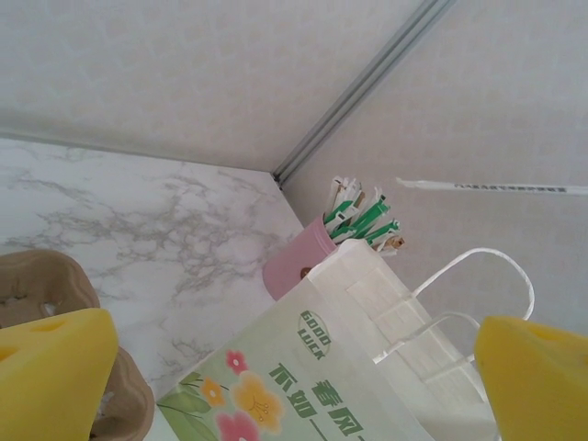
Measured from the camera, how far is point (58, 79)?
47.0 centimetres

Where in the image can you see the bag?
(367, 349)

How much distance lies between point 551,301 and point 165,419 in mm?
621

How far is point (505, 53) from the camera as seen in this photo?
2.108ft

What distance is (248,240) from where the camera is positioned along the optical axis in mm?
670

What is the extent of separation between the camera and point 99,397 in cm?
8.9

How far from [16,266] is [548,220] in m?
0.750

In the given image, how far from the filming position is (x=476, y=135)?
0.675 metres

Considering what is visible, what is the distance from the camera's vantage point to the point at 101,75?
49.5 centimetres

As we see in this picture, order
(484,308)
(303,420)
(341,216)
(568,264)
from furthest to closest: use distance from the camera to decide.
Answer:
(484,308) > (568,264) > (341,216) > (303,420)

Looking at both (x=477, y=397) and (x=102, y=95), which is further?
(x=102, y=95)

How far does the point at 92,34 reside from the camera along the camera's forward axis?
0.443 m

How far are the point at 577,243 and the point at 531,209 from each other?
85 millimetres

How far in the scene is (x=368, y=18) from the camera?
0.658 metres

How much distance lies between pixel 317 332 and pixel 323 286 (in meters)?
0.069

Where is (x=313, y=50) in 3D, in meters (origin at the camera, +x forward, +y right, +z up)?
(0.654, 0.038, 0.308)

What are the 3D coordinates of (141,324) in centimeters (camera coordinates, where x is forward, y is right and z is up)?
(43.2, -18.3, -12.8)

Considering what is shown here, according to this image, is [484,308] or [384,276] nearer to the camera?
[384,276]
